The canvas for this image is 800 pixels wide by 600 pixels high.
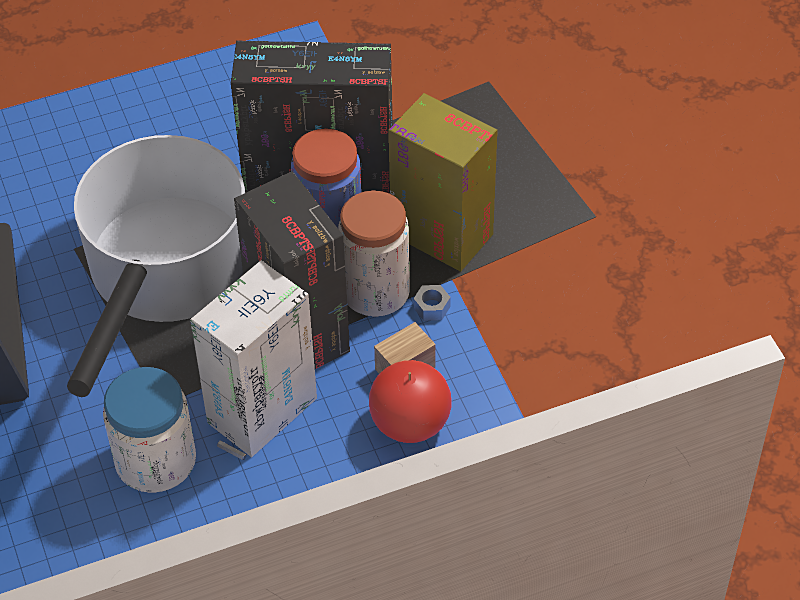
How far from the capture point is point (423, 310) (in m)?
1.898

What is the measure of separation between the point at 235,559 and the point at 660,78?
2.081m

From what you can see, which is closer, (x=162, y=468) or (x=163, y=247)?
(x=162, y=468)

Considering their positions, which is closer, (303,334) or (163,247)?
(303,334)

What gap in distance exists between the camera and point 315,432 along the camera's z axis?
1.830 m

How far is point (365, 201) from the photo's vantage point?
6.048ft

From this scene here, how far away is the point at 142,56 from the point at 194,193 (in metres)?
1.203

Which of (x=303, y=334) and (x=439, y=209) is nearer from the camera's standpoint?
(x=303, y=334)

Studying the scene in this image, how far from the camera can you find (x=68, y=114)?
2091 millimetres

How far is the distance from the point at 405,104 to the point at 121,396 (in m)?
1.427

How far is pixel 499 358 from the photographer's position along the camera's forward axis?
9.057 feet

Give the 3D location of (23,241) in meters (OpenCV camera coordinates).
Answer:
(-0.393, -0.061, 1.981)

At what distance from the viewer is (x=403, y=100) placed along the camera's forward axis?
3.078m

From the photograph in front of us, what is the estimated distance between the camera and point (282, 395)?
5.880 ft

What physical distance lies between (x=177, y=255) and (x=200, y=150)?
0.112 m

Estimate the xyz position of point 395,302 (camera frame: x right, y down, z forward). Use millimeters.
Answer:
(-4, 2, 1899)

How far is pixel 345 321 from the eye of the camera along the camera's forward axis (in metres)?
1.845

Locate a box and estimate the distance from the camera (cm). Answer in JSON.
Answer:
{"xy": [444, 179], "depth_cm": 185.2}
